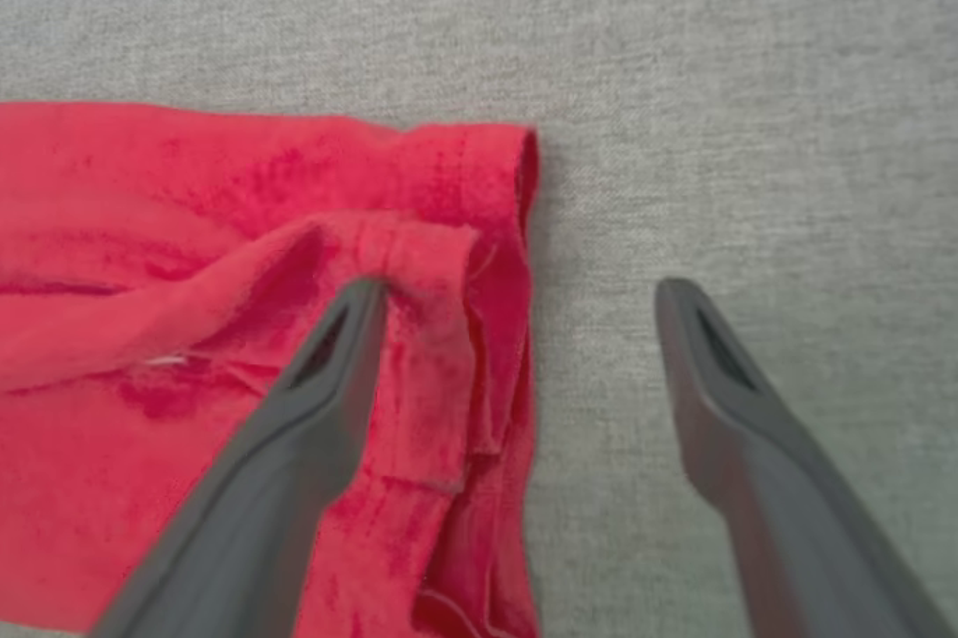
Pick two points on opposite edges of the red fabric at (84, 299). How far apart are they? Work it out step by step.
Physical span: about 13.1 cm
Endpoints: (66, 628), (95, 104)
Span in pixels = sqrt((95 - 66)^2 + (628 - 104)^2) = 525 px
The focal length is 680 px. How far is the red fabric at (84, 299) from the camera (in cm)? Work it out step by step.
Depth = focal length * physical span / span in pixels = 680 * 13.1 / 525 = 17.0 cm
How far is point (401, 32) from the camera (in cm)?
16.0
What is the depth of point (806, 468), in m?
0.071
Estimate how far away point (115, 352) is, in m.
0.146
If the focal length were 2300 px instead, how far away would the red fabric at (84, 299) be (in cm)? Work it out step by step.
Depth = focal length * physical span / span in pixels = 2300 * 13.1 / 525 = 57.4 cm
